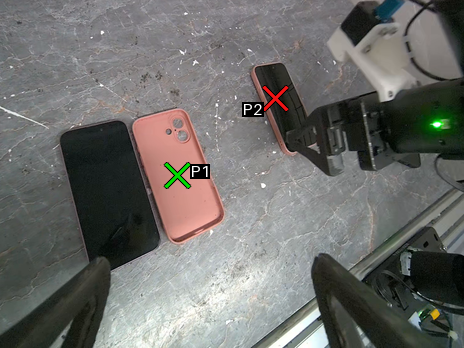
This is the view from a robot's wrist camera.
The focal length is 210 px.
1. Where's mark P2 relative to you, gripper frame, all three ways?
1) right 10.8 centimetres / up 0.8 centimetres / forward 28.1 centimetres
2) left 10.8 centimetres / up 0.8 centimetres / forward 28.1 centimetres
1
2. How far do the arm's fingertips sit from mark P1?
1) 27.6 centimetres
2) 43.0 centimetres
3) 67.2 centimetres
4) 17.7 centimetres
4
